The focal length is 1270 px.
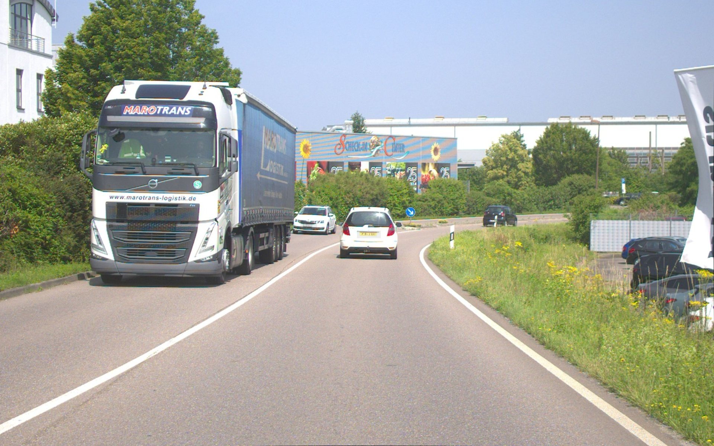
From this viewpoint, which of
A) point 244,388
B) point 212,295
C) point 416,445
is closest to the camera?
point 416,445

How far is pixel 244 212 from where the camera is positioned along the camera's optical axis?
994 inches

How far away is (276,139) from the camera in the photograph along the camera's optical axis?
3087 cm

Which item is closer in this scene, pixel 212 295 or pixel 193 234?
pixel 212 295

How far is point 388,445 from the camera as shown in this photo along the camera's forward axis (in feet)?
26.9

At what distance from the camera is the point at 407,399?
10.2 metres

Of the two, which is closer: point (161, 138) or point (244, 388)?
point (244, 388)

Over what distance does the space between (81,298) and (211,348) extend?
26.0ft

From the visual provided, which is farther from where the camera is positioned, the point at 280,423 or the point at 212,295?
the point at 212,295

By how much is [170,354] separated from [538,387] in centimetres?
411

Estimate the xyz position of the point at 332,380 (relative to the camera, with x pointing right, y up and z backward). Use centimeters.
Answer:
(-20, -143, -1132)

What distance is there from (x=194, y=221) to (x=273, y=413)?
14804 millimetres

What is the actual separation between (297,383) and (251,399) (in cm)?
116

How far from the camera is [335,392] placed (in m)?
10.5

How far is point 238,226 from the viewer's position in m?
24.5

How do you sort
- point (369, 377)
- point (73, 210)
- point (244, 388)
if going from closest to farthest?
point (244, 388) → point (369, 377) → point (73, 210)

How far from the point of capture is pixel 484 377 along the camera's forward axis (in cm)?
1153

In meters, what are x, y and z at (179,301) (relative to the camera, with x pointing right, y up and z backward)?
(-2.82, -1.32, -20.48)

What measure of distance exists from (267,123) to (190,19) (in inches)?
771

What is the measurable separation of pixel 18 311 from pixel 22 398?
8.76m

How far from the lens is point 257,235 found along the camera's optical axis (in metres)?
28.5

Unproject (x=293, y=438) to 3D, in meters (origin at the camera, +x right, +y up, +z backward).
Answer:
(-0.40, -1.44, -8.36)

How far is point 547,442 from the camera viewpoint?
8.39 meters
